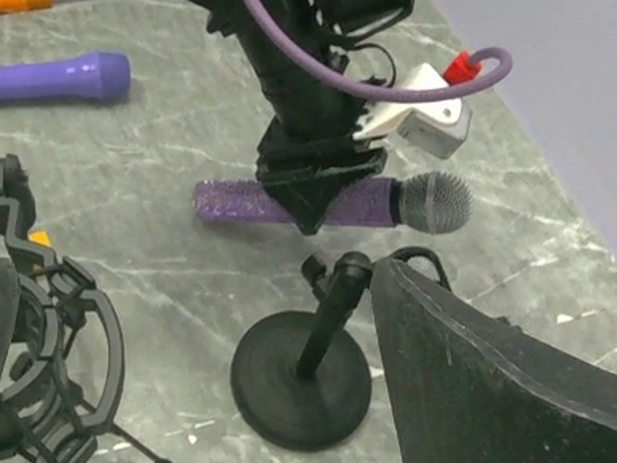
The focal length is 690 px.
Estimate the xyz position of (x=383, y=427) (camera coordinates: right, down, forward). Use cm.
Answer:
(5.7, 15.6, 58.0)

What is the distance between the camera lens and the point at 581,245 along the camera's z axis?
2.394 ft

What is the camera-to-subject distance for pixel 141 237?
62.3 centimetres

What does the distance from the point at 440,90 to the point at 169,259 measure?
28.9cm

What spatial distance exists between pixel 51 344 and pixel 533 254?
1.891ft

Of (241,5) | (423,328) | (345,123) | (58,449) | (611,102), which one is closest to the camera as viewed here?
(423,328)

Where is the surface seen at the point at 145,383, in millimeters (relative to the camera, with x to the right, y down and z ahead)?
(-132, 122, 553)

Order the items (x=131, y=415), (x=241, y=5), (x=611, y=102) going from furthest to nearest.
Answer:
1. (x=611, y=102)
2. (x=131, y=415)
3. (x=241, y=5)

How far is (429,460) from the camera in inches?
4.52

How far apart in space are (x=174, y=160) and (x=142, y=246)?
0.10 m

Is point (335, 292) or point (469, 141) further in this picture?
point (469, 141)

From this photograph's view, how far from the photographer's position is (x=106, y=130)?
679mm

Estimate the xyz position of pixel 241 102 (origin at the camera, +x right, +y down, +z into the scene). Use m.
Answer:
(-0.074, -0.139, 0.738)

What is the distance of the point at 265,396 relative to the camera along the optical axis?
21.84 inches

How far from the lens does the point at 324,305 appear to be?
0.47 m

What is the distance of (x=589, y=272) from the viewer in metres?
0.71

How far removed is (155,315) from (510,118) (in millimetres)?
466

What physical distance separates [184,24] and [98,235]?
30.2 cm

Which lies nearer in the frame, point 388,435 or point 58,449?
point 58,449

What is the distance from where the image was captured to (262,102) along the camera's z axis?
0.74 meters

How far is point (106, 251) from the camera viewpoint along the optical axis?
1.990ft

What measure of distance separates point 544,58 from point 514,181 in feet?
0.45

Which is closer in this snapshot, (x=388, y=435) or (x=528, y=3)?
(x=388, y=435)
